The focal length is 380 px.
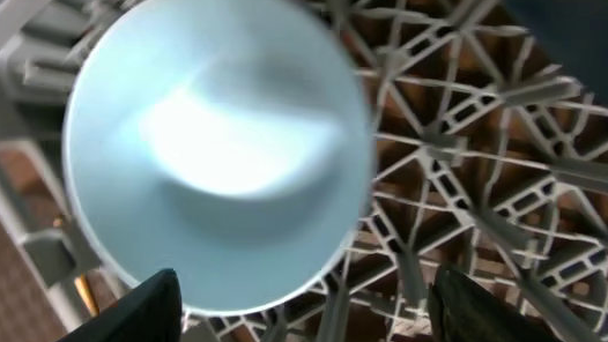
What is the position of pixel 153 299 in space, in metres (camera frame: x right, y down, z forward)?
(-0.032, 0.027, 0.078)

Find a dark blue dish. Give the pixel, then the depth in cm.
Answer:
(598, 25), 13.5 cm

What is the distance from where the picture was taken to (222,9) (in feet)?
0.47

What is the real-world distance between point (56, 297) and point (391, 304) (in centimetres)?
20.0

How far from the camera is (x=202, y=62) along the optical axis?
0.16 metres

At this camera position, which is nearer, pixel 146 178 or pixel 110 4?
pixel 146 178

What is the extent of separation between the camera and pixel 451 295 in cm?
8.4

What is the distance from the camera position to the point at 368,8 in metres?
0.24

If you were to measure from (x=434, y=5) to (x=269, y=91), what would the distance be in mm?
133

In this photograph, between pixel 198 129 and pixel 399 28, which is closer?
pixel 198 129

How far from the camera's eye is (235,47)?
6.21 inches

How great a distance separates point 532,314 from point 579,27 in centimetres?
18.7

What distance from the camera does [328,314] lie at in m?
0.22

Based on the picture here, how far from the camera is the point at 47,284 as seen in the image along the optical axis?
0.653 ft

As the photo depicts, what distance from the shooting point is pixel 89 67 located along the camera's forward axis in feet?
0.45

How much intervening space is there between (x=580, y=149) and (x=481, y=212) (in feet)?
0.23

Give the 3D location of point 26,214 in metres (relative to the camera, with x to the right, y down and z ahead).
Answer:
(-0.156, 0.024, 0.206)

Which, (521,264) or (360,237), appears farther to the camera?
(360,237)
